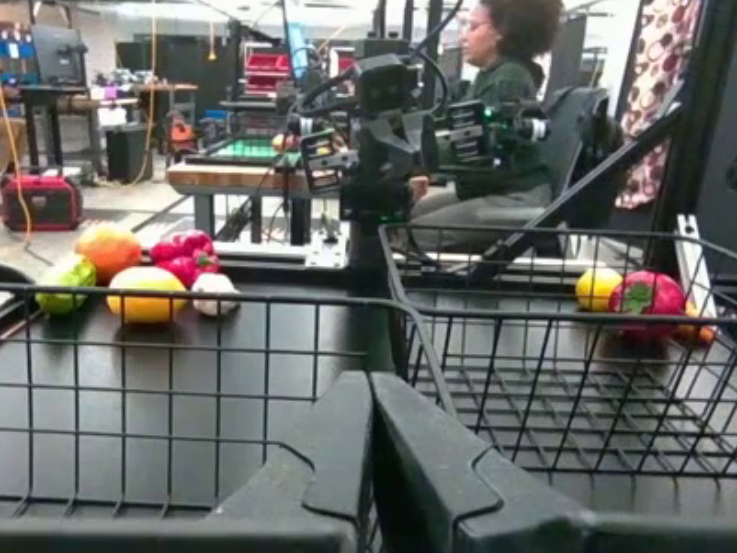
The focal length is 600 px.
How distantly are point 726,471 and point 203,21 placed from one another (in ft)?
15.744

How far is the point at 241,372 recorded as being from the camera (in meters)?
0.515

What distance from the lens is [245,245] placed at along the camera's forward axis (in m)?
0.875

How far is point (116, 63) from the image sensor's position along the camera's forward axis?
4.610 meters

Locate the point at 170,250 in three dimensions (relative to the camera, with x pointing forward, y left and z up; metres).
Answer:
(0.719, 0.246, 0.032)

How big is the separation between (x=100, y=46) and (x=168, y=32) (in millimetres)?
573

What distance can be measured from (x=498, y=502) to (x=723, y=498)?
1.366 ft

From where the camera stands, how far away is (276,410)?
45.2 centimetres

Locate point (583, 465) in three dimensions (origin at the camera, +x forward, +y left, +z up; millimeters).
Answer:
(418, -148, -131)

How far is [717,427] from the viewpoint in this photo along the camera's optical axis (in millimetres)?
488

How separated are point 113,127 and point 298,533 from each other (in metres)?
4.950

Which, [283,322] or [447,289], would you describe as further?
[447,289]

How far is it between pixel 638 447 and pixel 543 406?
7.5 centimetres

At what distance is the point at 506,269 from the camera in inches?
31.37

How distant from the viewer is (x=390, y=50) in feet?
2.080

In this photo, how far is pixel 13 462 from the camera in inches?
14.40

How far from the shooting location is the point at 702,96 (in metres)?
0.709

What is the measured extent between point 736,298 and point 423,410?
843 millimetres

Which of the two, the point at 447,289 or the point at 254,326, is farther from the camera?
the point at 447,289

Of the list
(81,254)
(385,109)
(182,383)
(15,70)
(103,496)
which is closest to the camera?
(103,496)

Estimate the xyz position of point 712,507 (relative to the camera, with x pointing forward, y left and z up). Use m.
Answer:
(0.392, -0.219, -0.149)

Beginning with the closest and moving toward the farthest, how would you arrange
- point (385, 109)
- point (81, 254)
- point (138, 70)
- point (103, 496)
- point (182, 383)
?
point (103, 496) < point (182, 383) < point (385, 109) < point (81, 254) < point (138, 70)

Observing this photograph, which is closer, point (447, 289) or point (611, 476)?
point (611, 476)
